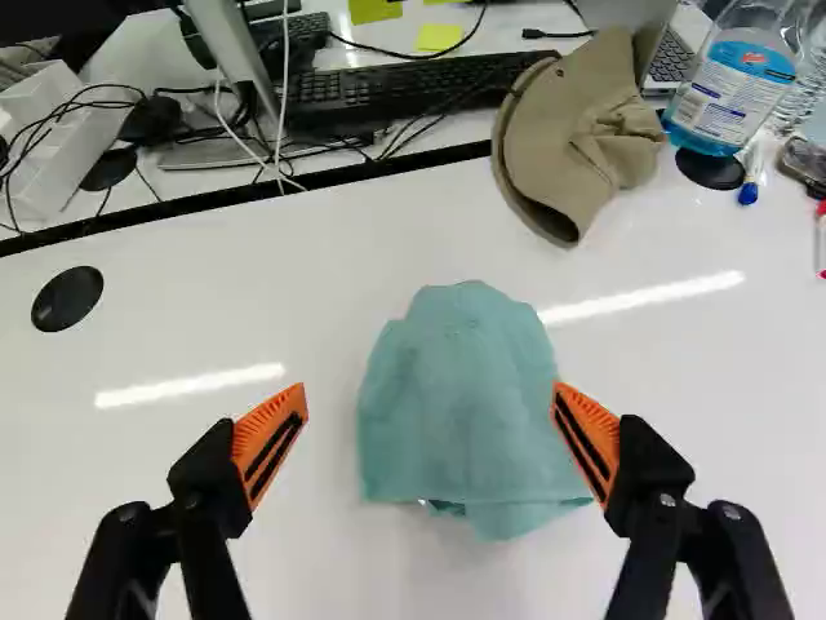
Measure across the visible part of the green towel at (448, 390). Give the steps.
Real span ≈ 18.4 cm
Edges: (422, 289), (488, 539)
Span in the image = √((488 − 422)² + (539 − 289)²) = 259 px
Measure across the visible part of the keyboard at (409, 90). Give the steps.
Real span ≈ 31.4 cm
Edges: (288, 103), (514, 80)
Span in the image = √((514 − 288)² + (103 − 80)²) = 227 px
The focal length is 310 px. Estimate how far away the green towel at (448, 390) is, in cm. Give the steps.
Distance = focal length × real span / span in the image = 310 × 18.4 / 259 = 22.0 cm
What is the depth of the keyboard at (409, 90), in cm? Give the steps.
Distance = focal length × real span / span in the image = 310 × 31.4 / 227 = 42.9 cm
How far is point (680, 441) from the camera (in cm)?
25.1
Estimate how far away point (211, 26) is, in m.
0.297
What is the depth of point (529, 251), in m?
0.340
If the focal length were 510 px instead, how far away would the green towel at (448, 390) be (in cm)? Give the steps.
Distance = focal length × real span / span in the image = 510 × 18.4 / 259 = 36.2 cm
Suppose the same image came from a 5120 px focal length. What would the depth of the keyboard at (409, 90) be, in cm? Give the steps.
Distance = focal length × real span / span in the image = 5120 × 31.4 / 227 = 708.2 cm
